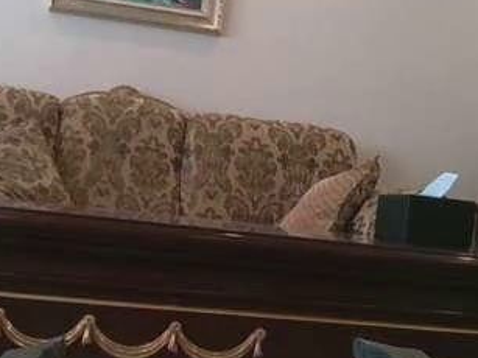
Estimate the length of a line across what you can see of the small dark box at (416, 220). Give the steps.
Physical size ≈ 15.8 cm
Opposite edges: (378, 216), (472, 226)
Size in the image = √((472 − 378)² + (226 − 216)²) = 95 px
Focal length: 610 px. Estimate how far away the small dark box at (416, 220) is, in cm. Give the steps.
Depth = focal length × physical size ÷ size in the image = 610 × 15.8 ÷ 95 = 101.5 cm
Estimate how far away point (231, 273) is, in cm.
78.0
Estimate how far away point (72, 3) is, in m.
2.834
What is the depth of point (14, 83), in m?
2.810
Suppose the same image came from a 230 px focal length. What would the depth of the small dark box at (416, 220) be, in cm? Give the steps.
Depth = focal length × physical size ÷ size in the image = 230 × 15.8 ÷ 95 = 38.3 cm
